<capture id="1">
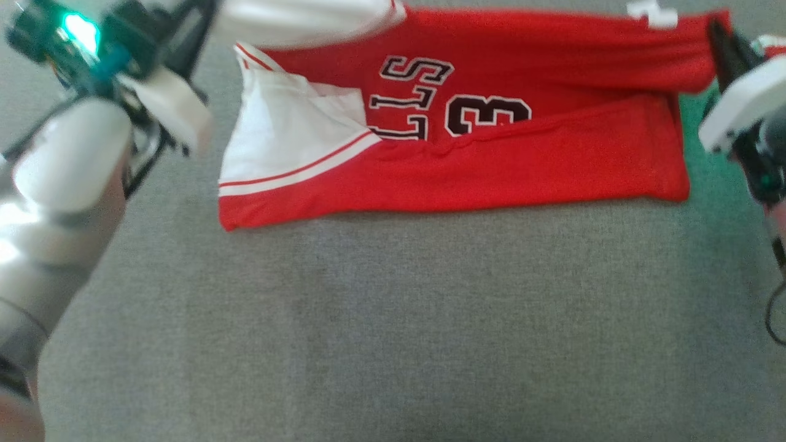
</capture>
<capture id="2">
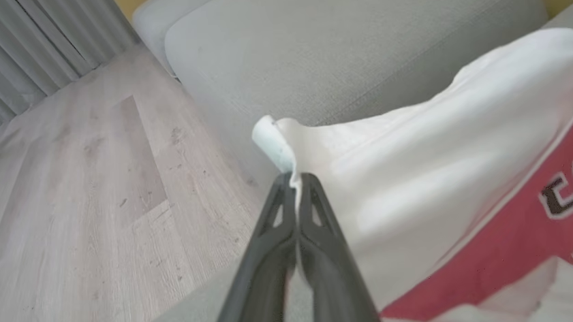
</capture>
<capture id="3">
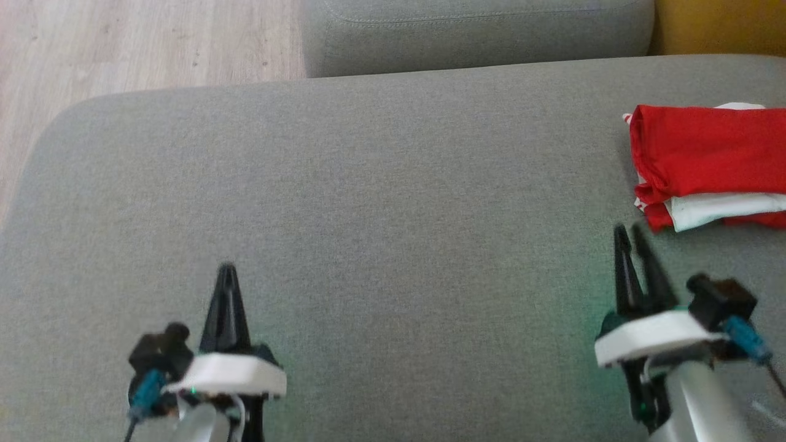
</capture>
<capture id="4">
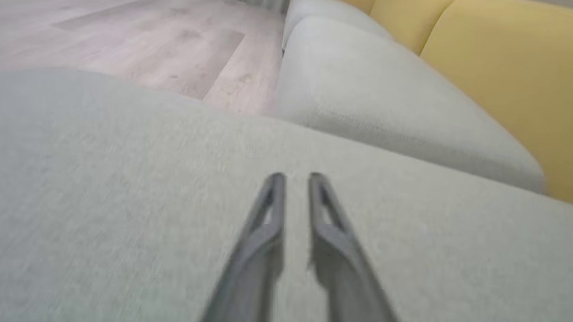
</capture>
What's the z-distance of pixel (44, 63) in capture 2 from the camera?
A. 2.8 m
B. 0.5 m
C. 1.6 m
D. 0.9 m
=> A
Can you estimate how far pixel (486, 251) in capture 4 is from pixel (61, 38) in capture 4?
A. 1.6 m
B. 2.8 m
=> A
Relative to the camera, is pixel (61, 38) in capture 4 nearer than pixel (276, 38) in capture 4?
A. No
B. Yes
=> B
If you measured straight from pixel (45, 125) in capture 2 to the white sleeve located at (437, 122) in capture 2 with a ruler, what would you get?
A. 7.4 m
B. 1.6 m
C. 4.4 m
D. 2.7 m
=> D
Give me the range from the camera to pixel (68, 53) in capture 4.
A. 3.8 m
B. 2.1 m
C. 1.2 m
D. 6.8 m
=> C
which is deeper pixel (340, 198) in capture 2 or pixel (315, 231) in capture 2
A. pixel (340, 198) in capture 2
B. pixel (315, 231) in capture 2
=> A
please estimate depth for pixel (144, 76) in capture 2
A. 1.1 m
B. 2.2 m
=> B
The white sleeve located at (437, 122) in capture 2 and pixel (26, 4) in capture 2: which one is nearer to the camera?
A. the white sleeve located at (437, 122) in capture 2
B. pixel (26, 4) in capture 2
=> A
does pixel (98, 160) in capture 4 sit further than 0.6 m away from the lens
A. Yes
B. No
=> B
